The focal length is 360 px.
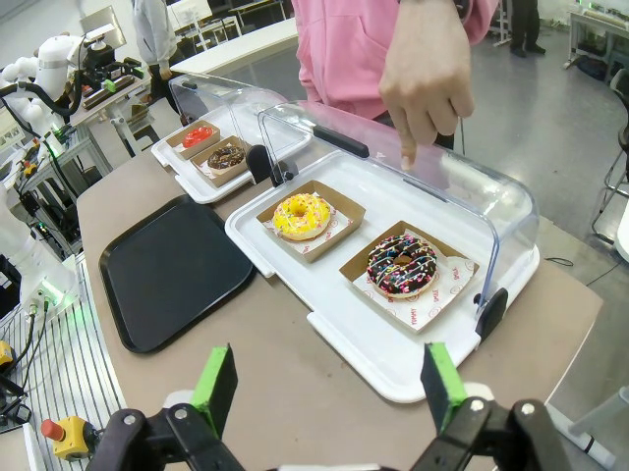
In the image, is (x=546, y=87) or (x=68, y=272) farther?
(x=546, y=87)

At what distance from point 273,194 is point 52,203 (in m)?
2.351

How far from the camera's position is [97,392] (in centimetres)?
61.3

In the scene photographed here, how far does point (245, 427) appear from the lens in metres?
0.375

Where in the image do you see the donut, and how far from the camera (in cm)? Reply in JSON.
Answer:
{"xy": [402, 266], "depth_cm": 44.4}

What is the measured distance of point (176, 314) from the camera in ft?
1.727

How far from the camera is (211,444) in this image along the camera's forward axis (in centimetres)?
8.0

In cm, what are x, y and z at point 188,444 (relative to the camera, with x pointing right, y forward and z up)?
(-3.4, 7.9, -5.3)

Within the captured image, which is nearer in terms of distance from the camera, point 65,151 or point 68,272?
point 68,272

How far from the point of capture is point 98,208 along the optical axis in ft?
2.767

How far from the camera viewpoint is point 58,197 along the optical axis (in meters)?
2.239

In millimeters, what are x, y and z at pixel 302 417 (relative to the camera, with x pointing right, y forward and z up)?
(-15, 371, -199)

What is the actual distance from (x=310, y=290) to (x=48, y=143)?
2151mm

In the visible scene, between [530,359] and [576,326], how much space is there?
0.086m

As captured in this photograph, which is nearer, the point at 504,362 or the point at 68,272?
the point at 504,362

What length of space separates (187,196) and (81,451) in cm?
58.8

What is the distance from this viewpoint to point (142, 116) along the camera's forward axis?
2.750 m

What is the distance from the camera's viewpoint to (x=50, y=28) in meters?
3.481
